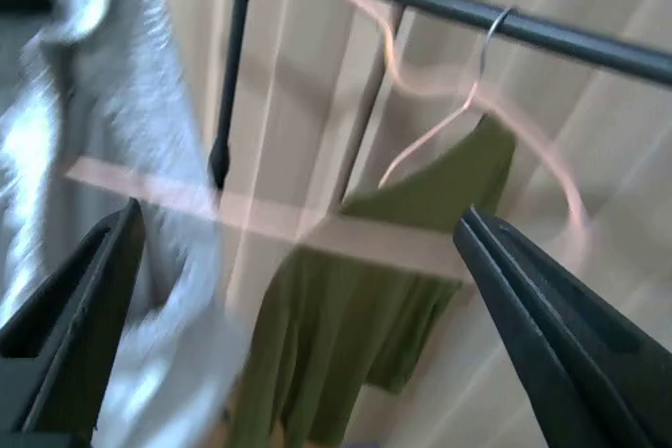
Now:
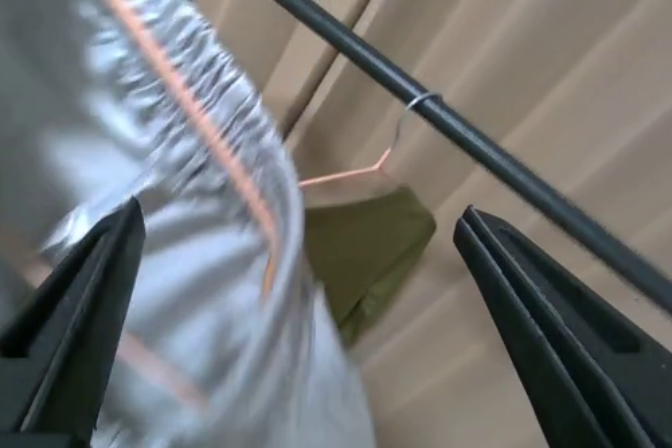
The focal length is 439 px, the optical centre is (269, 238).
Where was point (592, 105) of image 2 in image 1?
out of view
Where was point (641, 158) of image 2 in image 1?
out of view
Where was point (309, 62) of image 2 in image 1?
[378, 48]
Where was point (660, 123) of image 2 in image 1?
out of view
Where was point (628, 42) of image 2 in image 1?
out of view
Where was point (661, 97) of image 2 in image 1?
out of view
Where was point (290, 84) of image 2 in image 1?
[364, 75]
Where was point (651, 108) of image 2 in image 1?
out of view
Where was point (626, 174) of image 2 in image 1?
out of view
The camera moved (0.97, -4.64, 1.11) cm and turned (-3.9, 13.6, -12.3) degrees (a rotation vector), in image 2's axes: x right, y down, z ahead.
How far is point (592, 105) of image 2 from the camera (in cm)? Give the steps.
Match in image 1: out of view, so can't triangulate
Depth ≈ 51.5 cm
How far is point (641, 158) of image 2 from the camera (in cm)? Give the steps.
Match in image 1: out of view, so can't triangulate
Depth ≈ 50.8 cm
